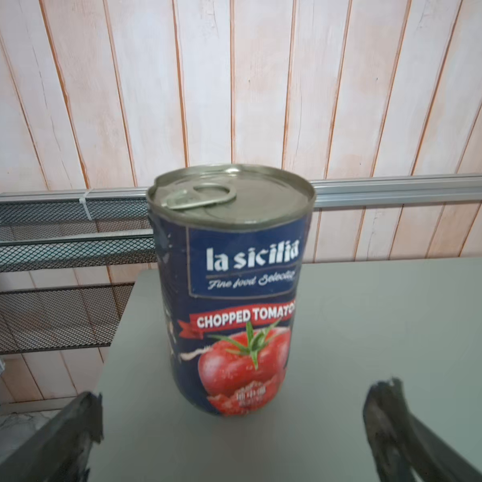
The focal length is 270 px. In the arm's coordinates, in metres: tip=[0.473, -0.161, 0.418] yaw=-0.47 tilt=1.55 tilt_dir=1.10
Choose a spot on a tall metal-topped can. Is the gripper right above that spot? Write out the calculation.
Tall metal-topped can: at (230, 215)
Where the gripper would land: below the picture
Error right in the picture ~ 0.003 m
Error up in the picture ~ 0.034 m
Picture right, in the arm's axes = (cos(yaw), sin(yaw)) = (cos(-0.47), sin(-0.47)) = (0.892, -0.453)
Picture up, in the arm's axes = (-sin(yaw), cos(yaw)) = (0.453, 0.892)
Move = error right * picture right + error up * picture up = 0.003 * (0.892, -0.453) + 0.034 * (0.453, 0.892) = (0.018, 0.029) m
Goal = tip + move = (0.473, -0.161) + (0.018, 0.029) = (0.491, -0.132) m
Length of the move = sqrt(0.018**2 + 0.029**2) = 0.034 m
Lined up (within 0.02 m)? 0.034 >= 0.02, so no
